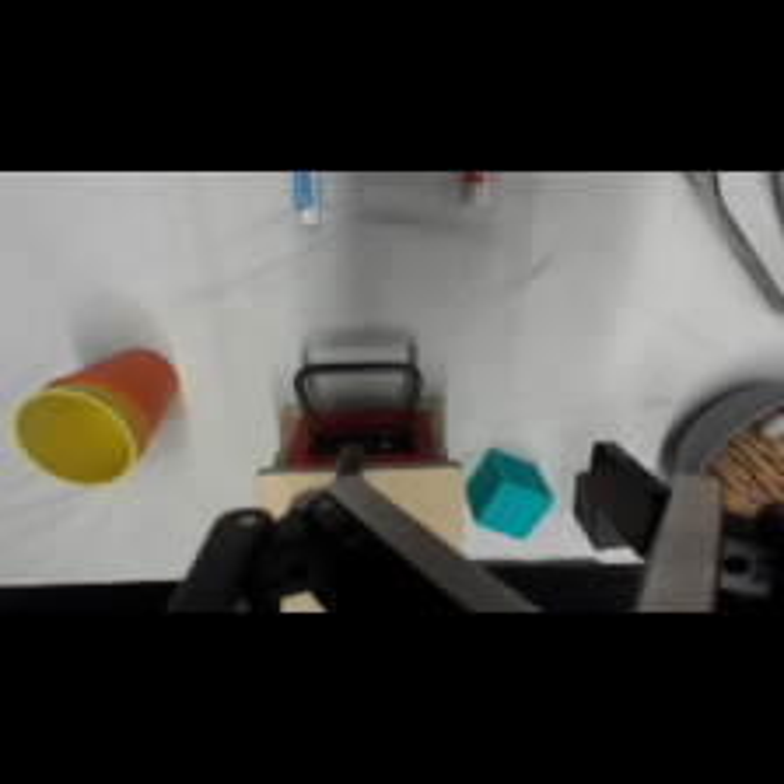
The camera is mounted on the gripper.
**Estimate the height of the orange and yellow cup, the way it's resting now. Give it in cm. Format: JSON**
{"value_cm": 10.8}

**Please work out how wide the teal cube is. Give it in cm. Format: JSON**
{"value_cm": 7.3}

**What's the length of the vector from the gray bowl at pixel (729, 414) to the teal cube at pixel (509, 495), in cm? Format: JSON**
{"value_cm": 21.5}

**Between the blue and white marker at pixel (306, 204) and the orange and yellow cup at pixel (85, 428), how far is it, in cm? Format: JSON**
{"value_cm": 24.9}

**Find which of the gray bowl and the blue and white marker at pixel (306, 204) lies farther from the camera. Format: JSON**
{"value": "gray bowl"}

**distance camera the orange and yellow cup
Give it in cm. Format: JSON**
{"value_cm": 33.8}

